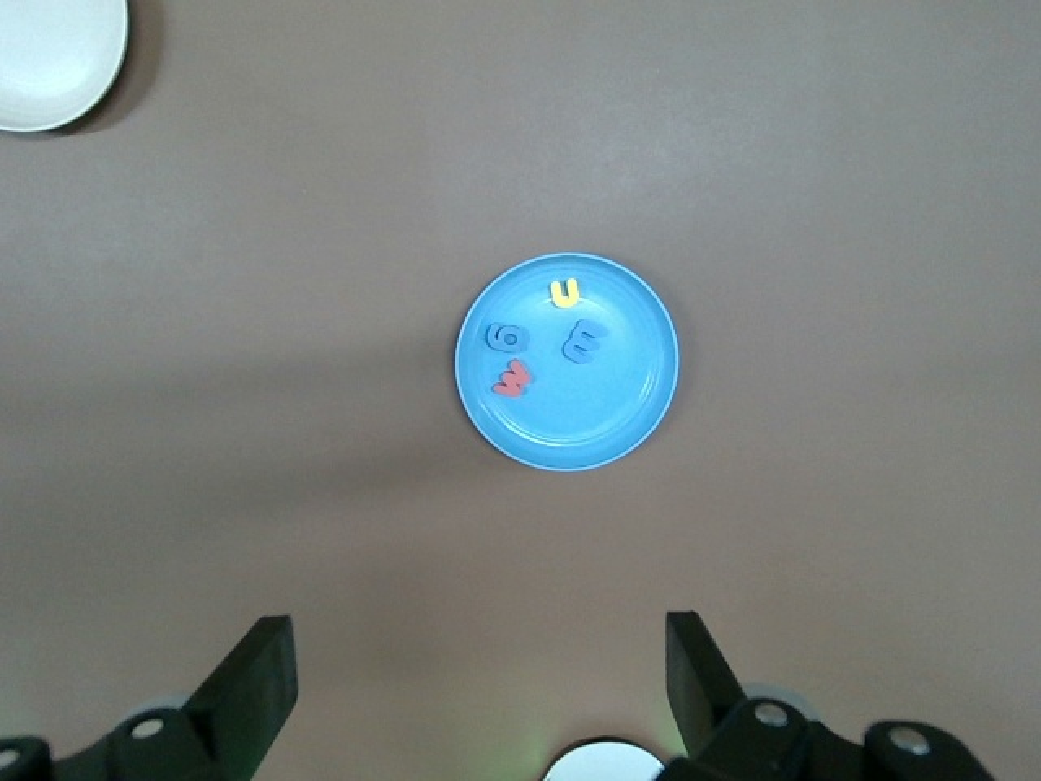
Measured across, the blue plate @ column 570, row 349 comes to 19.7 centimetres.
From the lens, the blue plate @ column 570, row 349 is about 56.7 centimetres away.
